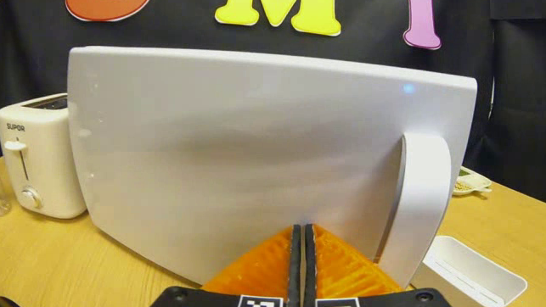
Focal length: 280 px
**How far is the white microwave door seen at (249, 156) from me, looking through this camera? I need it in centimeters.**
roughly 14.2 cm

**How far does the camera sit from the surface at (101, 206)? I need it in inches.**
roughly 8.3 in

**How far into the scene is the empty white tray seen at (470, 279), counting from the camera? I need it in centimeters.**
roughly 19.9 cm

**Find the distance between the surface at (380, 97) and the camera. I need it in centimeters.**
roughly 11.6 cm

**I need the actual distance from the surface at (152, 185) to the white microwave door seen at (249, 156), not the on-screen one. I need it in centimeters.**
roughly 8.1 cm

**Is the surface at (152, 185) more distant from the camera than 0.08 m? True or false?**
true

